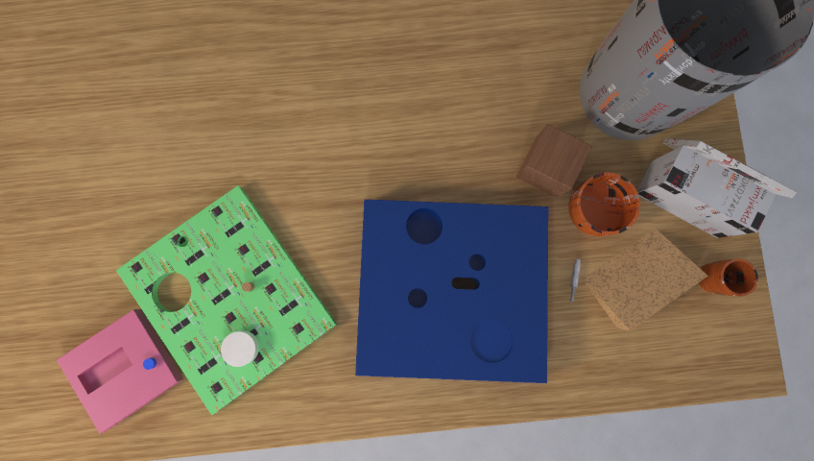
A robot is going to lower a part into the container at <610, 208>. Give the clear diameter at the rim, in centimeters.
Approximately 6.5 cm

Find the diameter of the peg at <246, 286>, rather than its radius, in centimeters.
Approximately 1.1 cm

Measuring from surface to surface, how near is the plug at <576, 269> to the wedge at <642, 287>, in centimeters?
Approximately 0.7 cm

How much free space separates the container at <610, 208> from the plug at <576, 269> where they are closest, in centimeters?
Approximately 3.2 cm

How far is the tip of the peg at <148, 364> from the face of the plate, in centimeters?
Approximately 0.7 cm

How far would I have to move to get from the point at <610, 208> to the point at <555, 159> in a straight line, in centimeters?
Approximately 10.8 cm

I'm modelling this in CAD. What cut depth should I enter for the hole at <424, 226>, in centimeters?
Approximately 2.4 cm

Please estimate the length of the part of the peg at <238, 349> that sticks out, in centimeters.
Approximately 1.4 cm

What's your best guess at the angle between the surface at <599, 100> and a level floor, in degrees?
Approximately 87°

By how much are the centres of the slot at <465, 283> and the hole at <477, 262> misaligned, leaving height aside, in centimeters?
Approximately 2.8 cm

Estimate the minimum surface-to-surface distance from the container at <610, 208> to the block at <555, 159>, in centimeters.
Approximately 1.3 cm

